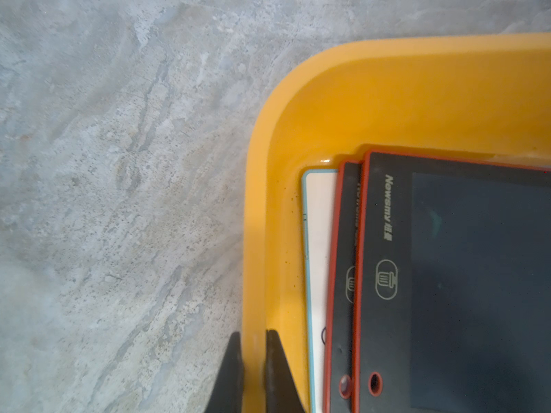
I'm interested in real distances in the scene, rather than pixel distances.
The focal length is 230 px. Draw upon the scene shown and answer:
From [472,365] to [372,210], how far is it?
9.2cm

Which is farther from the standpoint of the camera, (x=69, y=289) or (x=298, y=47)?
(x=298, y=47)

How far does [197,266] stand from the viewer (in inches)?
5.70

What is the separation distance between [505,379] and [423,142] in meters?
0.130

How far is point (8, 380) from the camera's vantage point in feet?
0.414

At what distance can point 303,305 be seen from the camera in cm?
14.3

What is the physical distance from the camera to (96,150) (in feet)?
0.491

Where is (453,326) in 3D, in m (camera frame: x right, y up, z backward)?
(0.097, -0.062, -0.137)

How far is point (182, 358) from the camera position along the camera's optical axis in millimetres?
137

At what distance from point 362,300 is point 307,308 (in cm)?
3.1

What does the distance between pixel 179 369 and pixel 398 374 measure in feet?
0.409

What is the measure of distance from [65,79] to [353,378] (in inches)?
10.29

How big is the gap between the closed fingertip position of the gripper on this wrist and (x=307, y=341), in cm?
5.7

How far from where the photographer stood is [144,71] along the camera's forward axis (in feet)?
0.525

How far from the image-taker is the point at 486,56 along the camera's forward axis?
0.108m

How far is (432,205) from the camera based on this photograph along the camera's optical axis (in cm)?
14.7

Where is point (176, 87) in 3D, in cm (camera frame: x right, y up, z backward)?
(-7.1, 8.0, -16.0)

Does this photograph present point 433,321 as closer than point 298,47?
Yes

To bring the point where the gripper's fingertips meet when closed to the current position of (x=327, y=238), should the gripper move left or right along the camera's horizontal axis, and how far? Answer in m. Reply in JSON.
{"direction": "right", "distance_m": 0.040}

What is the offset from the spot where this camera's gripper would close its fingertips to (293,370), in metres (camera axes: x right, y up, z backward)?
(0.019, -0.039, -0.042)

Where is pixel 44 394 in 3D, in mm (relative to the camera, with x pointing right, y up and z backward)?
(-141, -108, -127)

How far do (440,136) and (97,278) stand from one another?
23.4 centimetres

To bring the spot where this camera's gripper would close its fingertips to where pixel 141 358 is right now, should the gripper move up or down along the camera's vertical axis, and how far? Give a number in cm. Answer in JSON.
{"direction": "down", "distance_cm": 3.7}

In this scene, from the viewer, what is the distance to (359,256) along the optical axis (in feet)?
0.454
